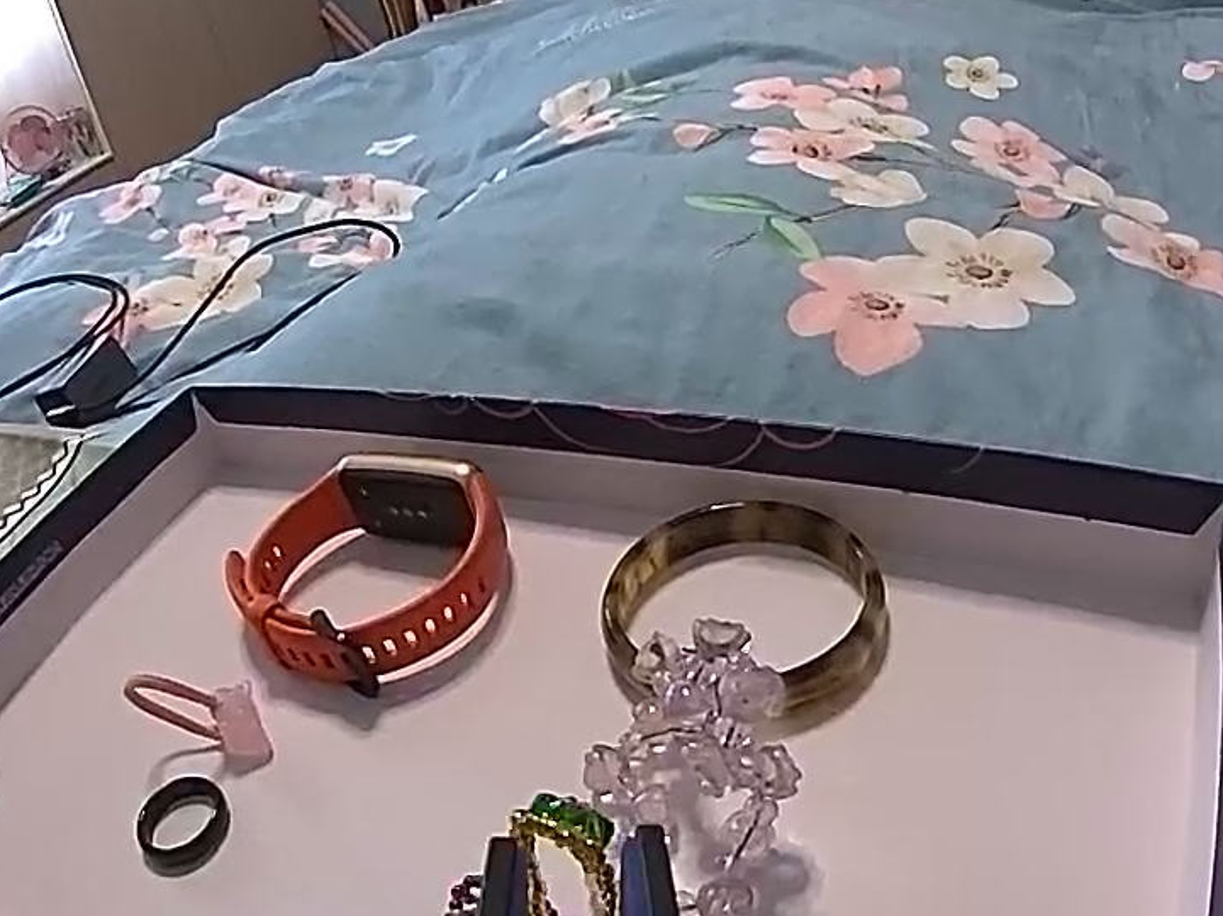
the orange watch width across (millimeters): 66
